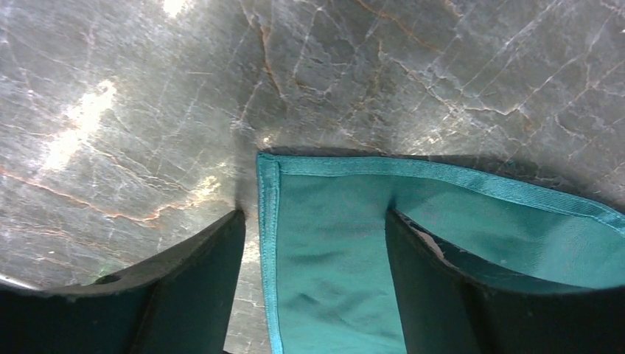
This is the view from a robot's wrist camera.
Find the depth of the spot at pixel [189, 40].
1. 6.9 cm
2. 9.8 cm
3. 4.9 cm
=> 2. 9.8 cm
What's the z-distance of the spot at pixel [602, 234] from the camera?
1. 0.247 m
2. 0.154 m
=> 2. 0.154 m
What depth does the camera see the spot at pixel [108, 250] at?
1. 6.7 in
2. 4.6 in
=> 1. 6.7 in
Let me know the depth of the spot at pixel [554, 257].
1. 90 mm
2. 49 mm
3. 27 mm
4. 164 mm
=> 4. 164 mm
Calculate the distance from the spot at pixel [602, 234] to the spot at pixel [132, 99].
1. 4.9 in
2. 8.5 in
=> 2. 8.5 in
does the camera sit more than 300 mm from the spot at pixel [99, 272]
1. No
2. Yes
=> 1. No
